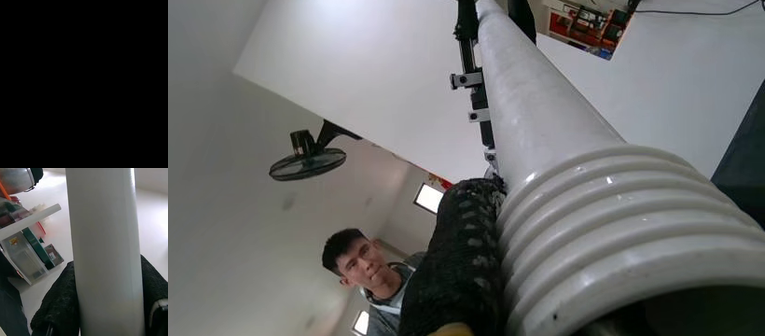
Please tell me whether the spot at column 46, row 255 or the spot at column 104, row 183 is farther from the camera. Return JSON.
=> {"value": "spot at column 46, row 255"}
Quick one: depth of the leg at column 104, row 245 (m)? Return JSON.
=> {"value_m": 0.058}
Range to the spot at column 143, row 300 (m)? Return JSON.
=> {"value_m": 0.062}
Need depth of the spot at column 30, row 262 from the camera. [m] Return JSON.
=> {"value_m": 0.908}
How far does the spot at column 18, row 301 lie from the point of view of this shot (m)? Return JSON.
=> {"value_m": 0.863}
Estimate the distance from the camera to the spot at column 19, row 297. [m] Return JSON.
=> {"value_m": 0.925}
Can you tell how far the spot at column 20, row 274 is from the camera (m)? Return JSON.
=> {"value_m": 0.872}
